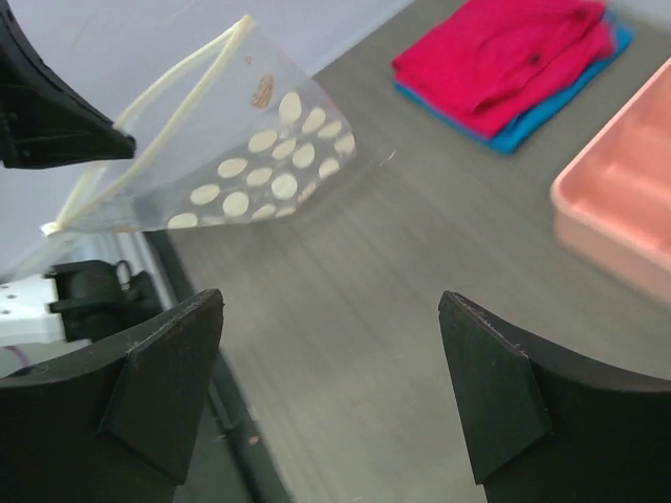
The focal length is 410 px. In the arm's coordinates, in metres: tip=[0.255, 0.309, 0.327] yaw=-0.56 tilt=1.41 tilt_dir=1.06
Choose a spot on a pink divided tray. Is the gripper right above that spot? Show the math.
Pink divided tray: at (611, 196)
Where the gripper would land: (429, 420)
Offset right in the image: about 0.204 m
Offset up in the image: about 0.192 m
Image right, in the arm's axes = (cos(yaw), sin(yaw)) = (cos(-0.56), sin(-0.56)) = (0.847, -0.531)
Image up, in the arm's axes = (-sin(yaw), cos(yaw)) = (0.531, 0.847)
Move = offset right * image right + offset up * image up = 0.204 * (0.847, -0.531) + 0.192 * (0.531, 0.847) = (0.275, 0.054) m
Target = tip + move = (0.255, 0.309) + (0.275, 0.054) = (0.530, 0.363) m
Length of the move = sqrt(0.275^2 + 0.054^2) = 0.280 m
Lined up (within 0.02 m)? 0.280 >= 0.02, so no
